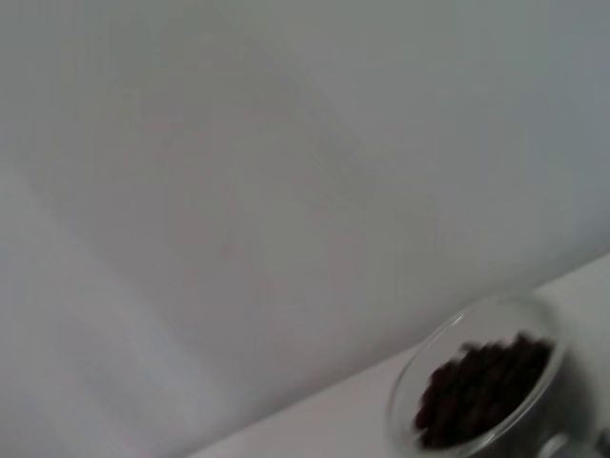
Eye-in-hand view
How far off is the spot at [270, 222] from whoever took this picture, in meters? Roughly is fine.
around 0.45 m

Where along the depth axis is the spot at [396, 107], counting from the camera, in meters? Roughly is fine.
around 0.38 m

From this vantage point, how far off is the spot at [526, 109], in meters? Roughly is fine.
around 0.37 m

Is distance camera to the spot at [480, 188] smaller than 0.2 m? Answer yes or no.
no

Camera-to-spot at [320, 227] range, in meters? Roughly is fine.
around 0.44 m

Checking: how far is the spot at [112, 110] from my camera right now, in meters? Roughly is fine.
around 0.41 m

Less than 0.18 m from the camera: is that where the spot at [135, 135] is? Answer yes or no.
no

